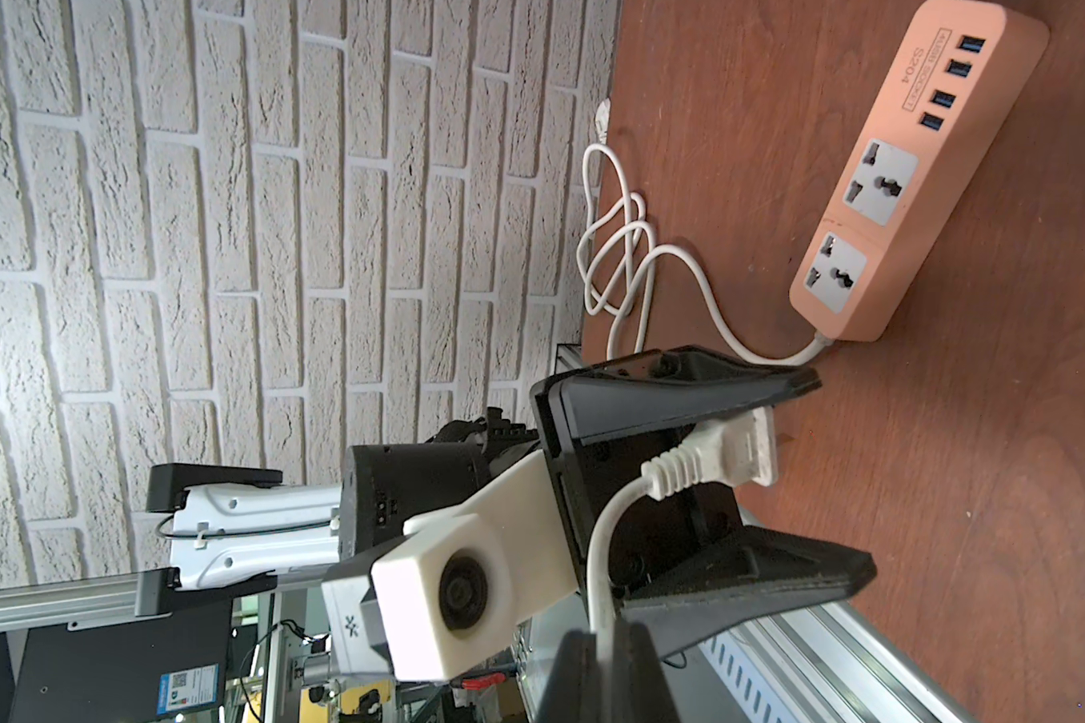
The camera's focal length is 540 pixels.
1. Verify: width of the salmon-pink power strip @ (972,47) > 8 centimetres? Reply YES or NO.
NO
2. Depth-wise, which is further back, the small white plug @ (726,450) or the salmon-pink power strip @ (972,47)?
salmon-pink power strip
